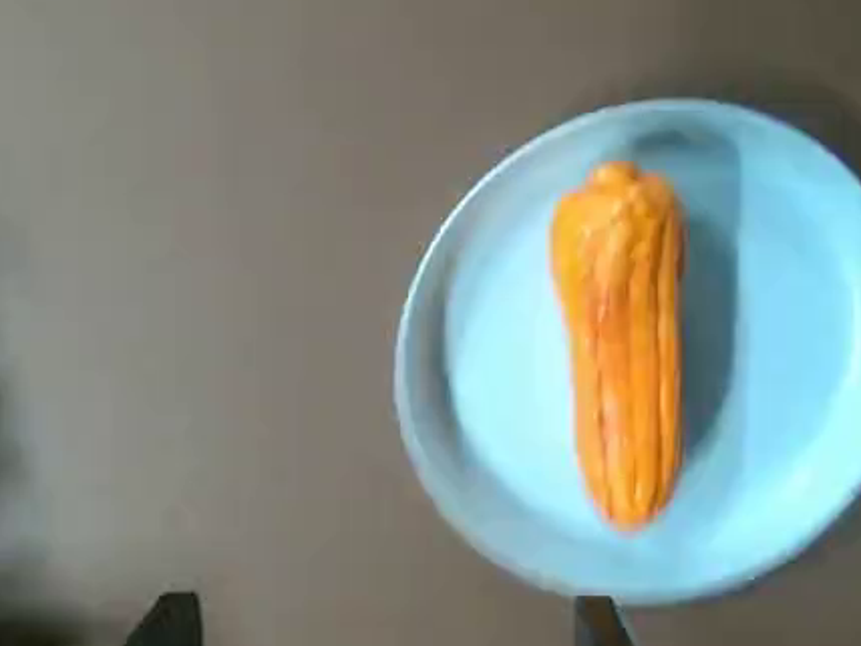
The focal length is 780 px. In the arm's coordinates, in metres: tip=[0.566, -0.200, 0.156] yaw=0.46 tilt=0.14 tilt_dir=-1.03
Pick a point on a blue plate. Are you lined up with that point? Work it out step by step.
Blue plate: pixel (797, 286)
Going straight down, the gripper lands at: (408, 395)
Gap right in the image ~ 0.144 m
Gap up in the image ~ 0.038 m
Image right, in the arm's axes = (cos(yaw), sin(yaw)) = (cos(0.46), sin(0.46)) = (0.896, 0.444)
Image up, in the arm's axes = (-sin(yaw), cos(yaw)) = (-0.444, 0.896)
Move = gap right * image right + gap up * image up = 0.144 * (0.896, 0.444) + 0.038 * (-0.444, 0.896) = (0.112, 0.098) m
New position = tip + move = (0.566, -0.200) + (0.112, 0.098) = (0.678, -0.102) m
Length of the move = sqrt(0.112**2 + 0.098**2) = 0.149 m
Lined up (within 0.02 m)? 0.149 >= 0.02, so no
